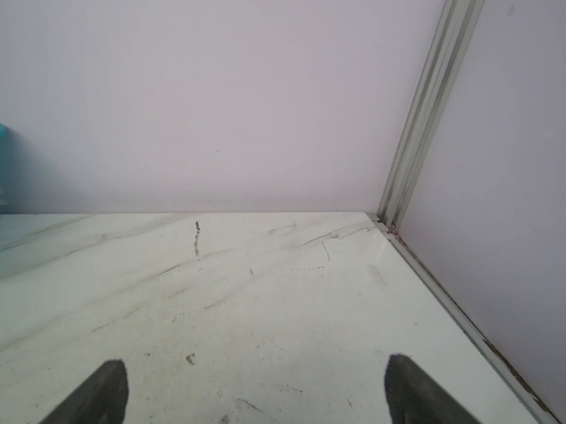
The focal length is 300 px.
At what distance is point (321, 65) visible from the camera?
407 millimetres

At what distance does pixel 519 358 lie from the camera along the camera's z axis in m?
0.350

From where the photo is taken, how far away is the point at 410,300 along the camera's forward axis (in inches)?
14.59

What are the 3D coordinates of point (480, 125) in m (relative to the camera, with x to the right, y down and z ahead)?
(0.244, -0.103, 0.400)

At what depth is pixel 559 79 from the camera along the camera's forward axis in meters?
0.323

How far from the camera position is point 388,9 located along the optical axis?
1.289ft

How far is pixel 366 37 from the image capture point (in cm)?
40.4

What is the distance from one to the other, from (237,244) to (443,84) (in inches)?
13.95

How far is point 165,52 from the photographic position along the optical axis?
35.2 centimetres

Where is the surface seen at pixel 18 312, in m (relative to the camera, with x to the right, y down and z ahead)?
(-0.247, 0.088, 0.257)

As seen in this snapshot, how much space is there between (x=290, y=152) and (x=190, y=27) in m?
0.209

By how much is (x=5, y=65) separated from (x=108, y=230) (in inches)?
8.52

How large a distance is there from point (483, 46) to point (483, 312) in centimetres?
30.7

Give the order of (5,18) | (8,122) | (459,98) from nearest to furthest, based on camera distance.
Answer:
(5,18) → (8,122) → (459,98)

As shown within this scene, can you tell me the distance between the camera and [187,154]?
0.422 metres

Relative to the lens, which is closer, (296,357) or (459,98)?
(296,357)

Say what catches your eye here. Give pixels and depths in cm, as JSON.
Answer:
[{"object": "back wall", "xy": [176, 82], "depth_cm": 37.2}, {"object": "marble table", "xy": [247, 295], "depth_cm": 32.7}, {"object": "metal post", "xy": [427, 96], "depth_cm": 44.9}]

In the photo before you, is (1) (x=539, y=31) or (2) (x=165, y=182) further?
(2) (x=165, y=182)
